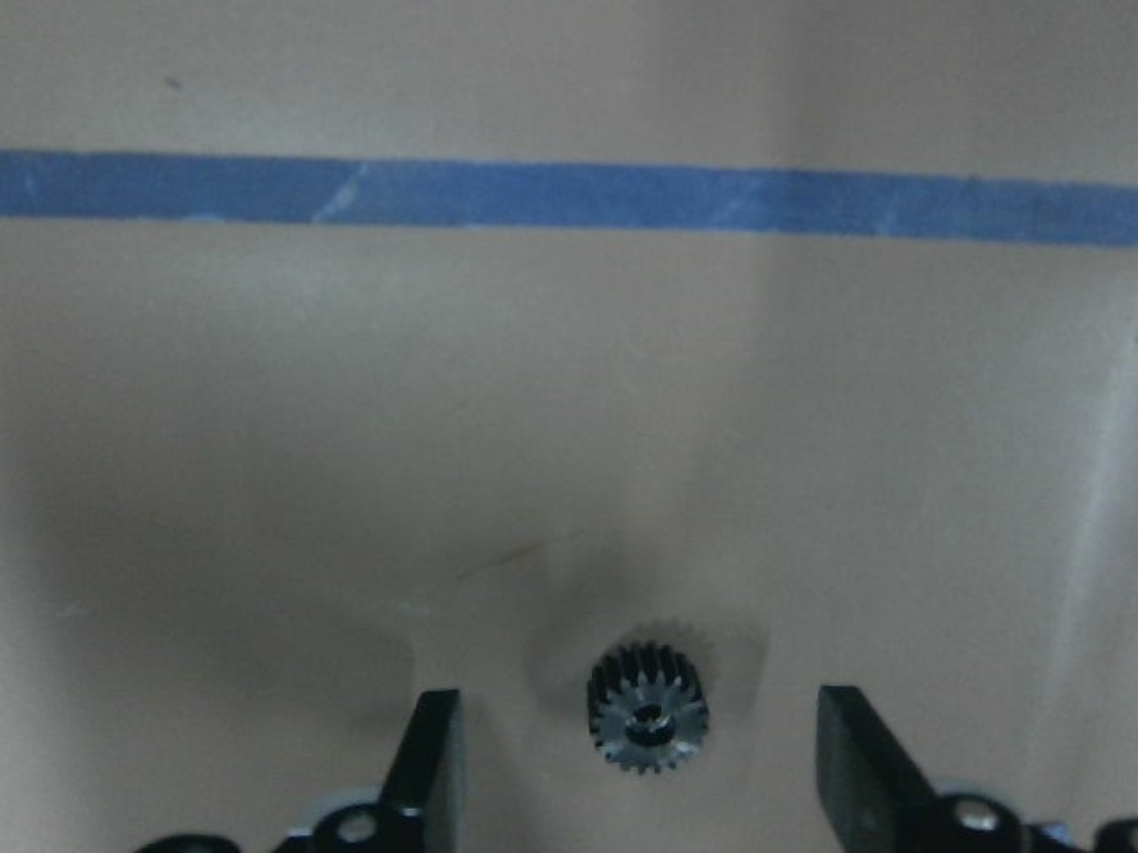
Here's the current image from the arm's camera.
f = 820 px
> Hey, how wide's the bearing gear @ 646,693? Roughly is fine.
Approx. 2 cm
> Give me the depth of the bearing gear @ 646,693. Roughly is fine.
Approx. 15 cm
